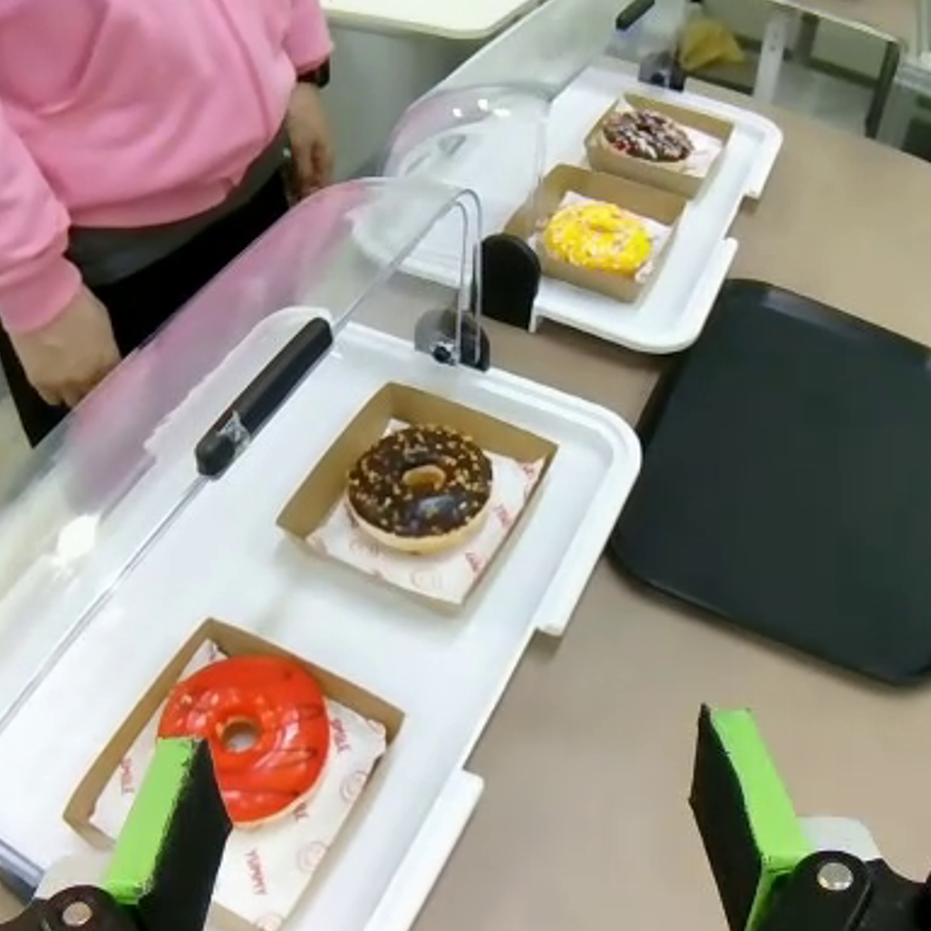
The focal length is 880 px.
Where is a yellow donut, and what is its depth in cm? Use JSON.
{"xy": [592, 236], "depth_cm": 71.8}
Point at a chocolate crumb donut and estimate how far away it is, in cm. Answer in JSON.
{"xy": [420, 490], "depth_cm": 54.7}
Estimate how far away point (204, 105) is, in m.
0.657
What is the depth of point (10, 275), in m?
0.609
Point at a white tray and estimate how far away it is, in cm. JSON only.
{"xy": [663, 321], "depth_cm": 68.7}
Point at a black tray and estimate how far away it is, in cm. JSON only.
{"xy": [803, 505], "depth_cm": 57.9}
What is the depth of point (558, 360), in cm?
66.8
